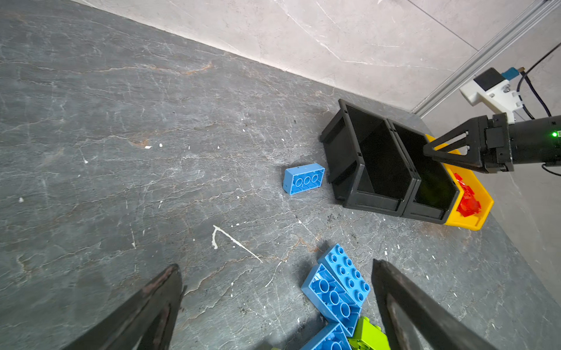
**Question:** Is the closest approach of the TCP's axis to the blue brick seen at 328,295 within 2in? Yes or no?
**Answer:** No

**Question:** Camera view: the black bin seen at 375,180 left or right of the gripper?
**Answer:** Right

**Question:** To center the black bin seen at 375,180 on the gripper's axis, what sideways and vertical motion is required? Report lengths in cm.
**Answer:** 19.2cm right, 11.0cm down

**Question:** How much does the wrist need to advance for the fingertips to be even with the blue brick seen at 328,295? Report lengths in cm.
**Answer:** Approx. 7.4cm

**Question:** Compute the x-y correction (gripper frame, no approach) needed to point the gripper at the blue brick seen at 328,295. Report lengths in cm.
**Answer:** 5.5cm right, 13.3cm down

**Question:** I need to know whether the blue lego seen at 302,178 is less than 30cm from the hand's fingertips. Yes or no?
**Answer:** Yes

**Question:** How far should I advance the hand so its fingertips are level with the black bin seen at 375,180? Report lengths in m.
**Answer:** Approx. 0.273m

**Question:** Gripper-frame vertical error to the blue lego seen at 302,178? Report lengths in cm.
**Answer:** 5.9cm down

